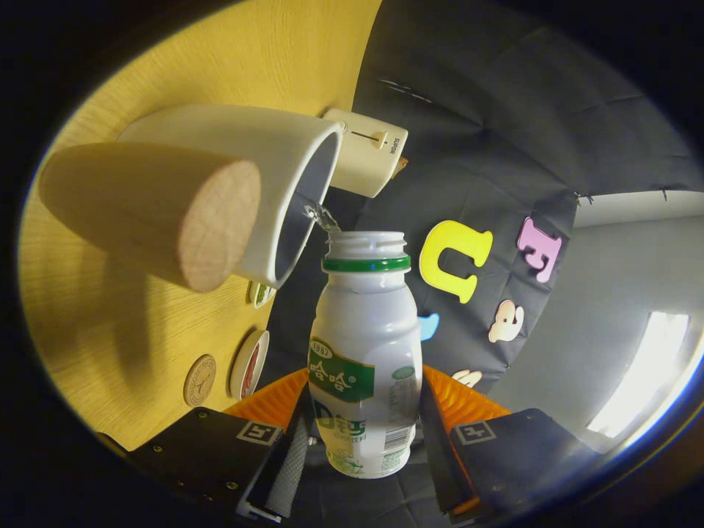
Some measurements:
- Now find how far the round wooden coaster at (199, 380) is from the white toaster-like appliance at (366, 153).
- 0.469 m
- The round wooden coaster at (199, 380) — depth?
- 0.229 m
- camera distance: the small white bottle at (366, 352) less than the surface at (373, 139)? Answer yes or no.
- Yes
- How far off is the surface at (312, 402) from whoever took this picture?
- 0.107 m
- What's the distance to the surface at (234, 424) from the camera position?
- 0.062 m
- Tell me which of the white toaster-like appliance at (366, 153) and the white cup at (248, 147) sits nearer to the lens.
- The white cup
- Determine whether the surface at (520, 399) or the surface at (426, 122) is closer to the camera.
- The surface at (426, 122)
